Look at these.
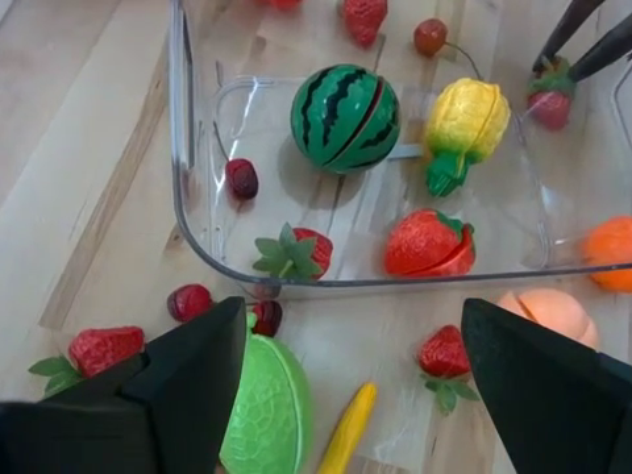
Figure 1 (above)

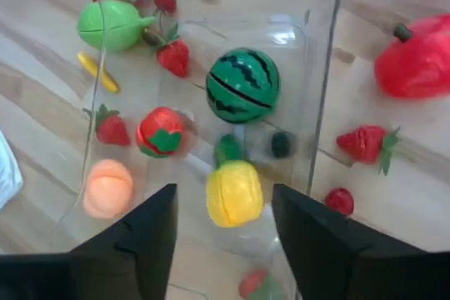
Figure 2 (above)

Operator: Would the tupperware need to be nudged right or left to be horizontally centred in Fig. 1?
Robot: left
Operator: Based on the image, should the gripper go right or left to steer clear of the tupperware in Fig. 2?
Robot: left
